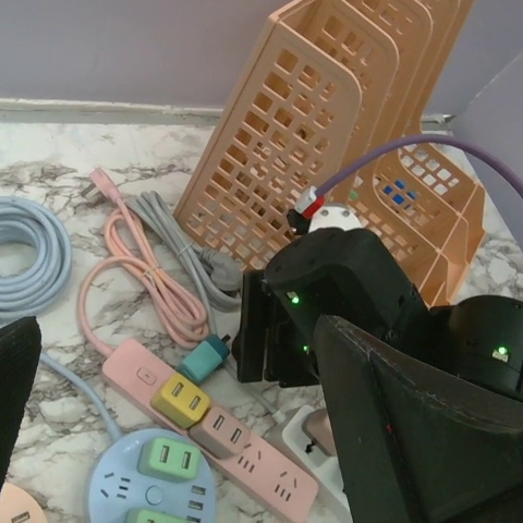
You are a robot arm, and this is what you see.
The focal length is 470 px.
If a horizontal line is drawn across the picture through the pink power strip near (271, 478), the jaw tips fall above it.
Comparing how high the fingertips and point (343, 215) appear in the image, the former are lower.
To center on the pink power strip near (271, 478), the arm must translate right.
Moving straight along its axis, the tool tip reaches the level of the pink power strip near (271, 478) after 4.4 centimetres.
